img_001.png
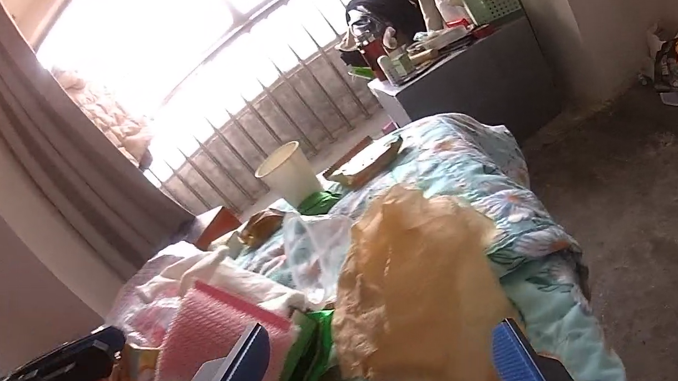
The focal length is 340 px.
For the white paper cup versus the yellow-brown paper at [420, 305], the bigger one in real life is the yellow-brown paper.
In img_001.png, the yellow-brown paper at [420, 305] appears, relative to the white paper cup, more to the right.
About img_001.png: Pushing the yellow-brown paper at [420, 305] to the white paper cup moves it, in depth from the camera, farther
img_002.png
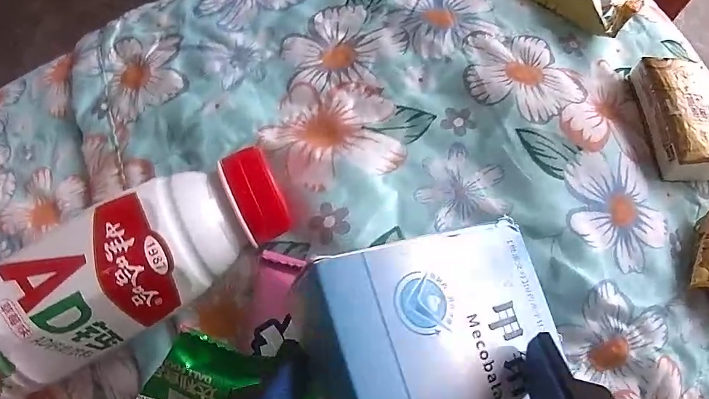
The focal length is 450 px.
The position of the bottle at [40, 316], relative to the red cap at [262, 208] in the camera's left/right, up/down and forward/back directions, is 9.1 cm left, 4.4 cm down and 4.2 cm back.
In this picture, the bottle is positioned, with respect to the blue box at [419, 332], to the left.
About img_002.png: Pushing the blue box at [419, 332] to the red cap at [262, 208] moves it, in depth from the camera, farther
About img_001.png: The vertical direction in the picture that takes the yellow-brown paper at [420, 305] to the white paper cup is up.
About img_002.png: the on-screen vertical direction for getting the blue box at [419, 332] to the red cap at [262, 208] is up
